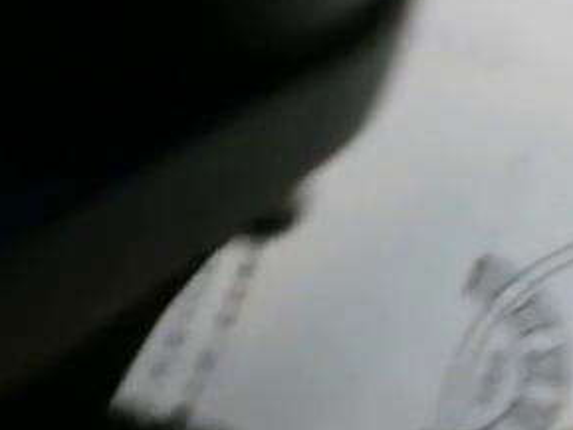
Prompt: the depth at the spot at pixel (437, 399)? A rough figure will do.
Response: About 14cm from the camera.

Prompt: camera to the spot at pixel (248, 260) distance pls
A rough figure will do.
Response: Somewhere near 15cm.

Prompt: What distance is the spot at pixel (554, 379) from the camera at? A rough figure will do.
Response: Roughly 14cm from the viewpoint.

Prompt: At what distance from the camera does the spot at pixel (270, 300) appear? A rough figure will do.
Response: About 15cm.

Prompt: Give me the depth of the spot at pixel (468, 367). A rough figure will do.
Response: Estimated at 14cm.

Prompt: How far off is the spot at pixel (338, 246) from whoever took this picture? A rough figure will do.
Response: Estimated at 15cm.

Prompt: Camera-to-spot at pixel (488, 397) range? A rough figure will do.
Response: 14cm or so.

